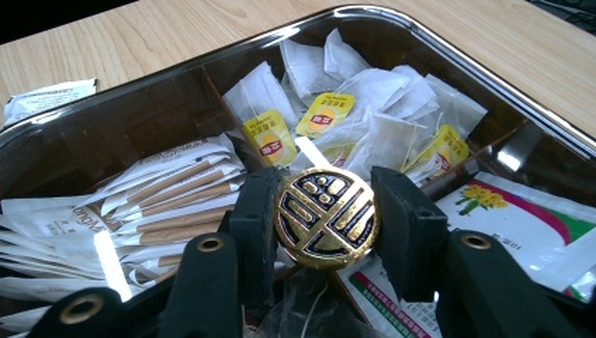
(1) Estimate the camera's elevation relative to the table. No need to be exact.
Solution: 18 centimetres
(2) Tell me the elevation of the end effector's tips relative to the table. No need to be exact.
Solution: 8 centimetres
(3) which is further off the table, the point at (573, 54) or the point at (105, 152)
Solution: the point at (105, 152)
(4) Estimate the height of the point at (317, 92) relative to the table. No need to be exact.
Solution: 4 centimetres
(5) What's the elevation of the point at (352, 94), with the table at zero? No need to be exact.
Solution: 5 centimetres
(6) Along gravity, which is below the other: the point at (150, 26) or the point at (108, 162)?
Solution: the point at (150, 26)
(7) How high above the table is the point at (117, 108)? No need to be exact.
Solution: 6 centimetres
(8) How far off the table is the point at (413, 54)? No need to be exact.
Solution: 5 centimetres
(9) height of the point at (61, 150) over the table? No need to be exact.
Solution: 4 centimetres
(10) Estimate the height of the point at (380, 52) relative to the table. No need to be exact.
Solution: 4 centimetres
